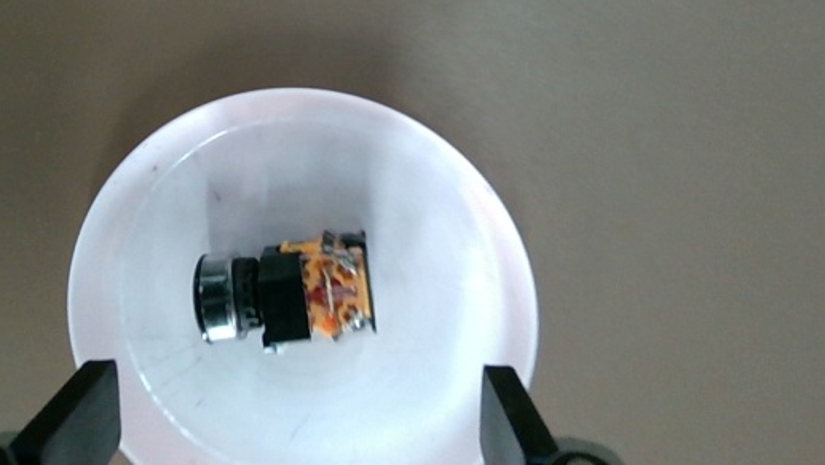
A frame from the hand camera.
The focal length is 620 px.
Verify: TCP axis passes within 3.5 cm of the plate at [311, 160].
No.

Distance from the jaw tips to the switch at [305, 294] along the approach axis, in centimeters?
6.4 cm.

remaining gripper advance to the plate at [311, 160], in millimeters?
Roughly 89 mm.

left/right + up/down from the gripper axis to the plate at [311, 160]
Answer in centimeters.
Left by 0.2 cm, then up by 4.7 cm.

